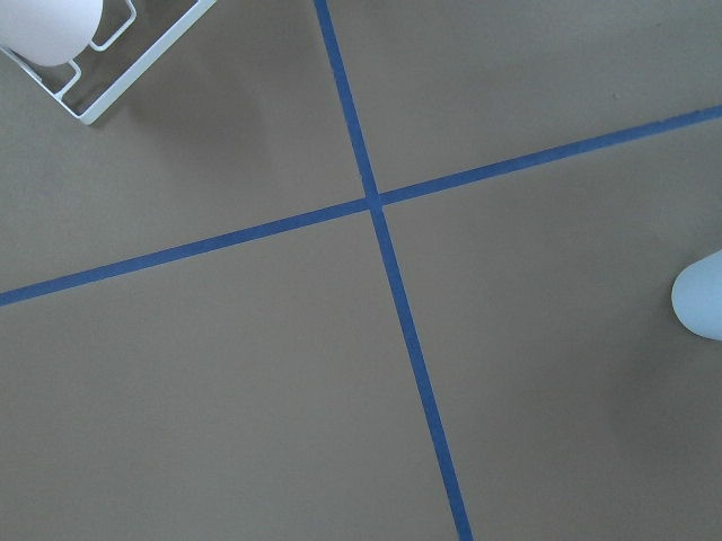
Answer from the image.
[request] What's the camera's distance to pixel [494, 124] in cm? No need to be exact.
[reply] Close to 41 cm.
[request] What's the camera's distance to pixel [406, 45] in cm? No need to be exact.
[reply] Close to 42 cm.
[request] What's the camera's distance to pixel [124, 463] in cm? No need to be exact.
[reply] Close to 39 cm.
[request] What's the camera's distance to pixel [685, 56] in cm? No need to be exact.
[reply] Close to 42 cm.
